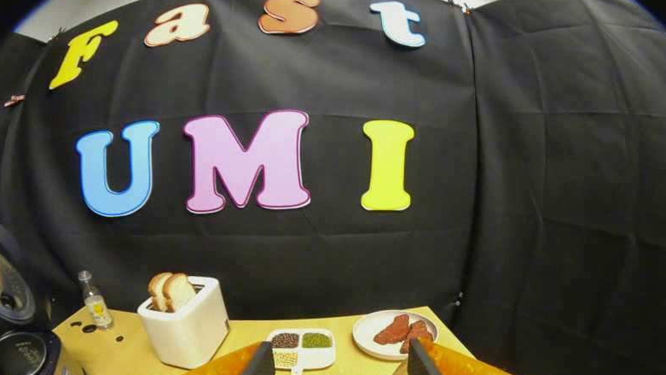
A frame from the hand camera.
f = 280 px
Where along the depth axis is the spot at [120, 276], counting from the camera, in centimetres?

about 61.6 centimetres

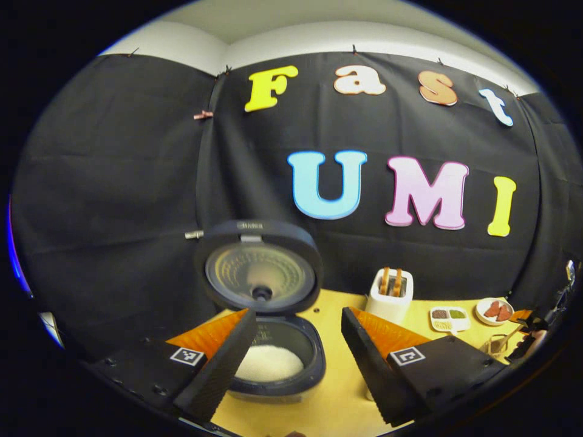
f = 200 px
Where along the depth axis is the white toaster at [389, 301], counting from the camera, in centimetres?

about 42.0 centimetres

